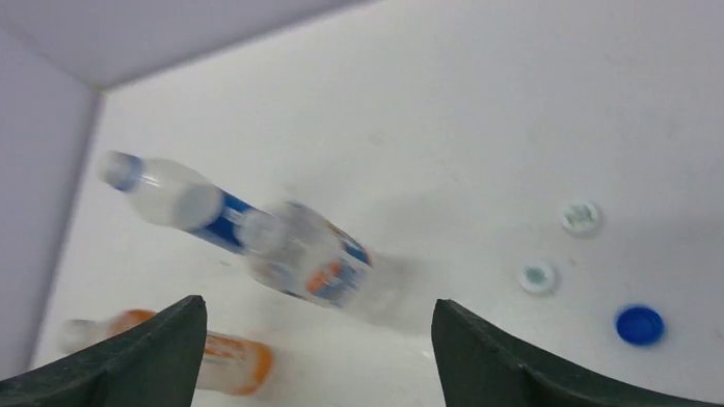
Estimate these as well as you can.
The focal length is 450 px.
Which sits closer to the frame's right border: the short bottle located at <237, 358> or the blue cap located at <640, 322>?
the blue cap

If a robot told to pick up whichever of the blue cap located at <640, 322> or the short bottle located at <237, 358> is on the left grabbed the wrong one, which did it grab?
the blue cap

